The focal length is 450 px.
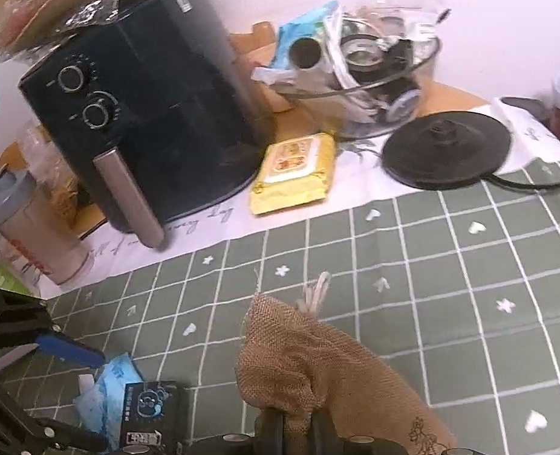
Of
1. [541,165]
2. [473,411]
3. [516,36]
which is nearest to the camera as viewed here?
[473,411]

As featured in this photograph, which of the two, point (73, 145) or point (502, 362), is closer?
point (502, 362)

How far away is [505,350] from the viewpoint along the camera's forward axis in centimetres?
28.9

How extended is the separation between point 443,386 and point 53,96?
51.1 cm

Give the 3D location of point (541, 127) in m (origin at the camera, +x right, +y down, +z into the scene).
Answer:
(0.316, -0.137, 0.486)

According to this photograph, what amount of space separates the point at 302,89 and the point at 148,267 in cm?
28.5

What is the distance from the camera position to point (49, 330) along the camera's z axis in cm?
31.6

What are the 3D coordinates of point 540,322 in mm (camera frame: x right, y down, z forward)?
(194, 64, 293)

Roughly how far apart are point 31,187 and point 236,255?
30.0 centimetres

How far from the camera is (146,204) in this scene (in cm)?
51.2

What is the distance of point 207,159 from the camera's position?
55.3 cm

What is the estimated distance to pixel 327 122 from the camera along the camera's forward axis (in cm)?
57.3

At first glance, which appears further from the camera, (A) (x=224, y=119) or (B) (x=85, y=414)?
(A) (x=224, y=119)

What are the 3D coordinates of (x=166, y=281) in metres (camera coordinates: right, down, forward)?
(-0.133, 0.060, 0.518)

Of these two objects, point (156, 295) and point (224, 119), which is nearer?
point (156, 295)

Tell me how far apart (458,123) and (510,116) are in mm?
71

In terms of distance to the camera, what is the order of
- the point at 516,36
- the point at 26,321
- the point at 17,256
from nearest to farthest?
the point at 26,321, the point at 17,256, the point at 516,36

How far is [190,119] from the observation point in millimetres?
522

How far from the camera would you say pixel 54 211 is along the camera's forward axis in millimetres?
582

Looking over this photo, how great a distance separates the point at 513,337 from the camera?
0.293 metres

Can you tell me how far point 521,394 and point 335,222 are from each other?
0.265m

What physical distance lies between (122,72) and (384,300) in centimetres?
36.9

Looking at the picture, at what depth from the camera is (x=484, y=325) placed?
0.312 m
